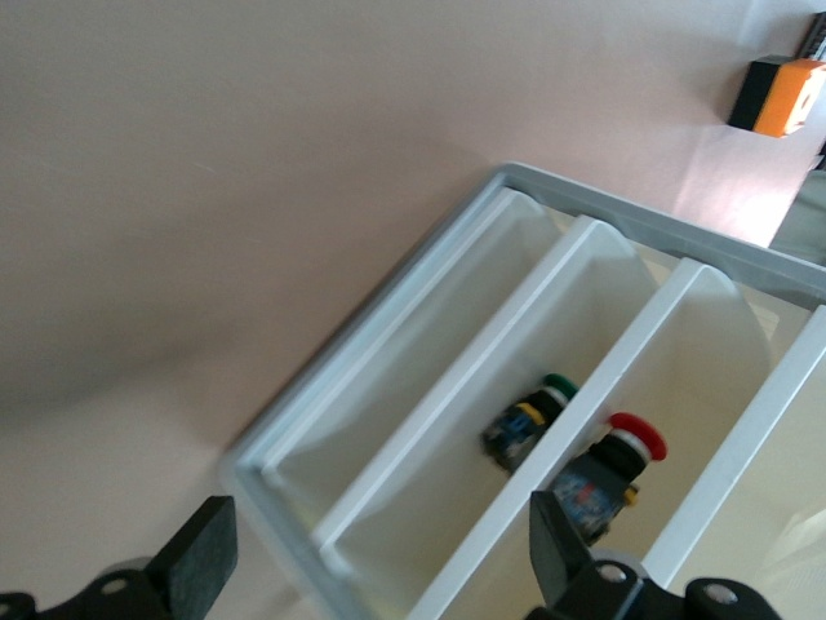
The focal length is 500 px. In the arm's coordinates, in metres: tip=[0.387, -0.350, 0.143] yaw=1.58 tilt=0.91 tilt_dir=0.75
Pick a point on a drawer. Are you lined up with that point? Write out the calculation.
Drawer: pixel (722, 349)
Spot straight below the gripper: (197, 296)
Gap right in the picture ≈ 0.224 m
Gap up in the picture ≈ -0.054 m
Picture right, in the arm's axes = (cos(yaw), sin(yaw)) = (cos(1.58), sin(1.58)) = (-0.009, 1.000)
Picture up, in the arm's axes = (-sin(yaw), cos(yaw)) = (-1.000, -0.009)
Move = gap right × picture right + gap up × picture up = 0.224 × (-0.009, 1.000) + (-0.054) × (-1.000, -0.009) = (0.052, 0.224) m
Target = tip + move = (0.387, -0.350) + (0.052, 0.224) = (0.439, -0.126) m
Length of the move = √(0.052² + 0.224²) = 0.230 m
Lined up (within 0.02 m)? 0.230 ≥ 0.02, so no
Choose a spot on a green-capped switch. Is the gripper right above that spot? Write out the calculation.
Green-capped switch: pixel (532, 417)
Spot straight below the gripper: (197, 296)
Gap right in the picture ≈ 0.126 m
Gap up in the picture ≈ -0.088 m
Picture right, in the arm's axes = (cos(yaw), sin(yaw)) = (cos(1.58), sin(1.58)) = (-0.009, 1.000)
Picture up, in the arm's axes = (-sin(yaw), cos(yaw)) = (-1.000, -0.009)
Move = gap right × picture right + gap up × picture up = 0.126 × (-0.009, 1.000) + (-0.088) × (-1.000, -0.009) = (0.087, 0.127) m
Target = tip + move = (0.387, -0.350) + (0.087, 0.127) = (0.474, -0.223) m
Length of the move = √(0.087² + 0.127²) = 0.154 m
Lined up (within 0.02 m)? 0.154 ≥ 0.02, so no
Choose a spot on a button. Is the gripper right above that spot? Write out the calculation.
Button: pixel (617, 464)
Spot straight below the gripper: (197, 296)
Gap right in the picture ≈ 0.139 m
Gap up in the picture ≈ -0.093 m
Picture right, in the arm's axes = (cos(yaw), sin(yaw)) = (cos(1.58), sin(1.58)) = (-0.009, 1.000)
Picture up, in the arm's axes = (-sin(yaw), cos(yaw)) = (-1.000, -0.009)
Move = gap right × picture right + gap up × picture up = 0.139 × (-0.009, 1.000) + (-0.093) × (-1.000, -0.009) = (0.092, 0.140) m
Target = tip + move = (0.387, -0.350) + (0.092, 0.140) = (0.479, -0.210) m
Length of the move = √(0.092² + 0.140²) = 0.168 m
Lined up (within 0.02 m)? 0.168 ≥ 0.02, so no
